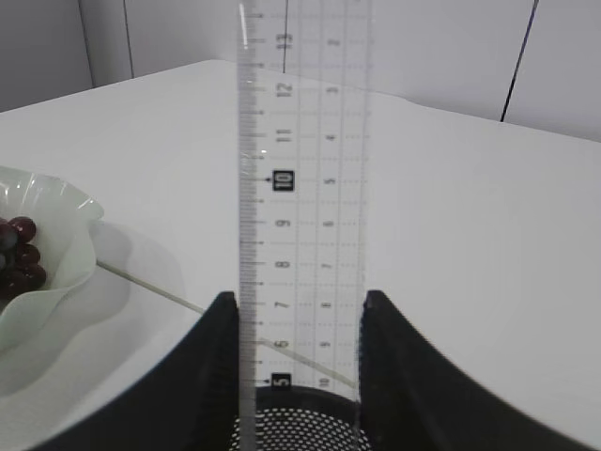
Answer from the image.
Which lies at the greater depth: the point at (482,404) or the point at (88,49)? The point at (88,49).
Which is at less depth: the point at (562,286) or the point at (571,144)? The point at (562,286).
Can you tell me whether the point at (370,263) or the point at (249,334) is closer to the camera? The point at (249,334).
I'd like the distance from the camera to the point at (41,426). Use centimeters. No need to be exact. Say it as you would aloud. Twenty-three centimetres.
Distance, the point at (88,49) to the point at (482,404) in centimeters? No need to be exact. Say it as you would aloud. One hundred forty-four centimetres.
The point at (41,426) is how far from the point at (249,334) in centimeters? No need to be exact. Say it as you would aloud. Nineteen centimetres.
